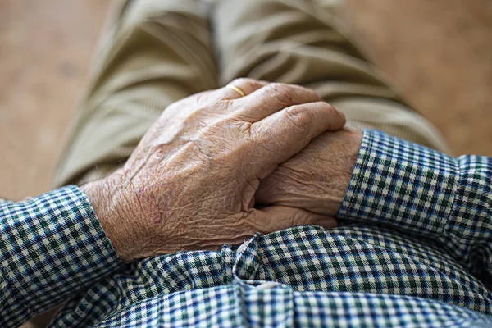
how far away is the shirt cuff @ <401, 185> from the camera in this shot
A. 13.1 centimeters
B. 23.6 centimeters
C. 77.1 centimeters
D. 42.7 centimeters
D
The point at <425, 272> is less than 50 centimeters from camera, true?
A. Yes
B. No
A
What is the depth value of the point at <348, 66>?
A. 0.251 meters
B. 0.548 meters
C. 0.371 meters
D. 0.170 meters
B
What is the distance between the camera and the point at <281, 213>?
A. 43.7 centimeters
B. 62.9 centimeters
A
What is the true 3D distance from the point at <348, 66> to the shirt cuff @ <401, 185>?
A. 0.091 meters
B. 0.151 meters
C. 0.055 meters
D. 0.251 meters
B
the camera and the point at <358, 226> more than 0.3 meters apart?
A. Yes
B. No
A
